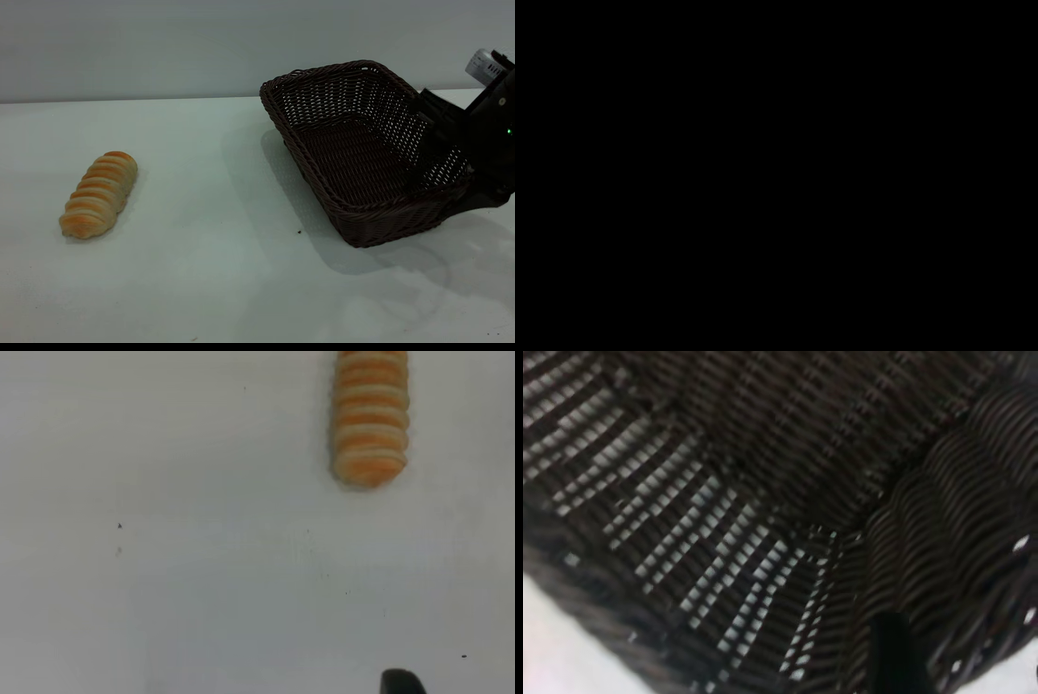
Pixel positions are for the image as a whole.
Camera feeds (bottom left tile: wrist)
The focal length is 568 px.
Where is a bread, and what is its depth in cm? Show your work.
Pixel: (371, 416)
Opposite edges: (330, 419), (409, 419)
Size in pixels = 409 - 330 = 79 px
Actual size: about 6.6 cm
Depth = focal length * actual size / size in pixels = 568 * 6.6 / 79 = 47.5 cm
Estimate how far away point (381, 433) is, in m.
0.461
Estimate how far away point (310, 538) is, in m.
0.477
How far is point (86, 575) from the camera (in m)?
0.453
